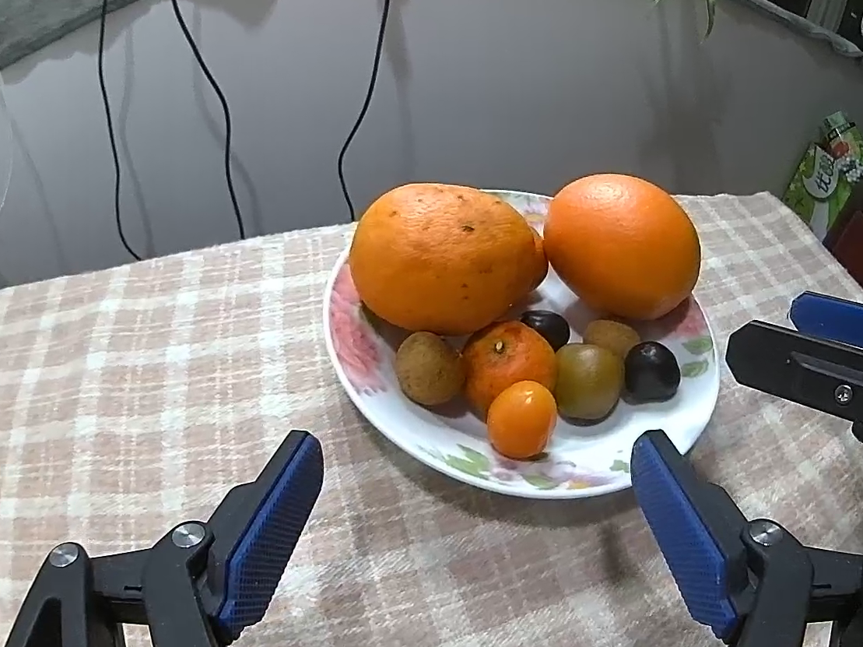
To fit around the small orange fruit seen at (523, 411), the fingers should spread 0.023 m.
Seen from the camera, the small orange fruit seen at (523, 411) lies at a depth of 0.153 m.
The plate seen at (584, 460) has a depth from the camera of 0.164 m.
